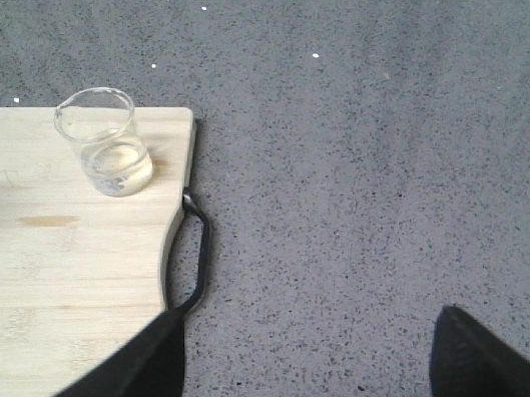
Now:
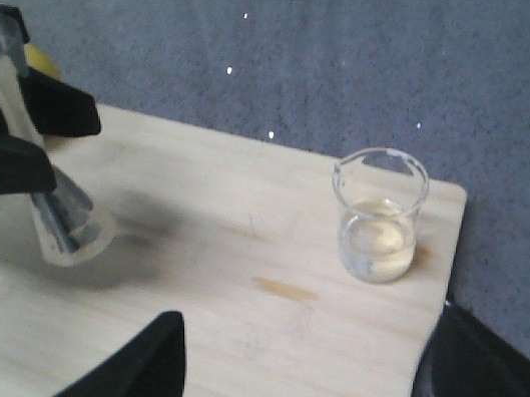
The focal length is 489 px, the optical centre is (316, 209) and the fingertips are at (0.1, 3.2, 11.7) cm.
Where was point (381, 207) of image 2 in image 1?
[111, 136]
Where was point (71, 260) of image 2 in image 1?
out of view
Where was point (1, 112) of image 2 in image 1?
out of view
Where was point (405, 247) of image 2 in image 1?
[139, 160]
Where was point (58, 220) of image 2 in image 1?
out of view
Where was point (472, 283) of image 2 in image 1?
[208, 177]
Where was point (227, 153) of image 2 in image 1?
out of view
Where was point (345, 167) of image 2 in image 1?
[65, 112]
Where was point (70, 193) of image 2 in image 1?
out of view
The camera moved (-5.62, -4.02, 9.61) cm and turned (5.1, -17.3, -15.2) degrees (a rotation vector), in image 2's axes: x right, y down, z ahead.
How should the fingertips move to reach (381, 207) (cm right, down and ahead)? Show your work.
In image 1: (111, 136)
Lens distortion: small
Without the rotation = (111, 136) rotated by (-5.1, 17.3, 15.2) degrees = (287, 155)
Shift in x = 287 - 381 = -94 px
Pixels from centre = 287 - 316 = -29 px
Depth = (focal length · move right - pixels from centre · move ahead) / shift = (489 · (-5.62) - (-29) · 9.61) / (-94) = (-2748.18 - (-278.69)) / (-94) = -2469.49 / (-94) = 26.3 cm
Right of the camera = (x - centre x) · depth / focal length = (381 - 316) · 26.3 / 489 = 3.5 cm
Down from the camera = (y - centre y) · depth / focal length = (207 - 209) · 26.3 / 489 = -0.1 cm
From the fingertips = (right, down, depth) - fingertips = (3.5, -0.1, 26.3) - (0.1, 3.2, 11.7) = (3.4, -3.3, 14.6) cm
Between the fingers? no
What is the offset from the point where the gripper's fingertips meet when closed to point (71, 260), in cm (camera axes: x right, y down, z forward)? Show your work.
In image 1: out of view, so can't triangulate
Depth ≈ 26.8 cm
Right of the camera ≈ -13.3 cm
Down from the camera ≈ 2.7 cm
From the fingertips = (right, down, depth) - fingertips = (-13.3, 2.7, 26.8) - (0.1, 3.2, 11.7) = (-13.4, -0.5, 15.1) cm
Between the fingers? no
